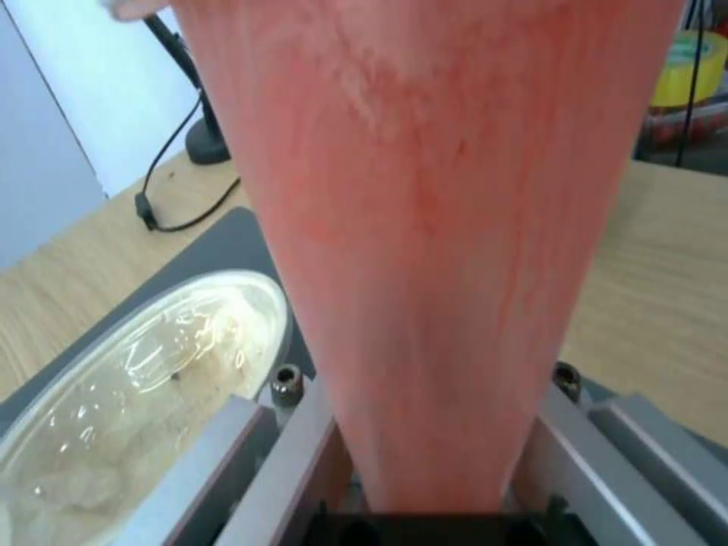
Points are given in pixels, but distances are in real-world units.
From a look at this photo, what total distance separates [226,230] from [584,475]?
48.5 centimetres

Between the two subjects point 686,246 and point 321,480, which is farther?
point 686,246

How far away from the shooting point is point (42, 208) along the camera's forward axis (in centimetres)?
88.0

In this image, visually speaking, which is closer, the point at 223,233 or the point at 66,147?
the point at 223,233

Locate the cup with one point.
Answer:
[425,227]

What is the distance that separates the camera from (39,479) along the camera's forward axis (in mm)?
244

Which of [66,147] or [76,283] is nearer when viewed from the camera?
[76,283]

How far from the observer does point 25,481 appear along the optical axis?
24.0cm

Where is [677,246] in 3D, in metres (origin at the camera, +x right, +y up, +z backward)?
(0.285, 0.014, -0.331)

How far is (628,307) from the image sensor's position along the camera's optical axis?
303 mm

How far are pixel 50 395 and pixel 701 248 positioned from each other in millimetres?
537

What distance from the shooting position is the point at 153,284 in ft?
1.476

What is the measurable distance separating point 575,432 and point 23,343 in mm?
574

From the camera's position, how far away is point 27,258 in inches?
21.80

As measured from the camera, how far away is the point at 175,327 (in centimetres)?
31.0

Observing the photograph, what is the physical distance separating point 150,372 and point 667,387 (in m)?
0.392

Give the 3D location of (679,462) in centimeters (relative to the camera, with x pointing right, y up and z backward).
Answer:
(5.9, -2.7, -6.8)

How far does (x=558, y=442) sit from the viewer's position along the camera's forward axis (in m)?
0.071
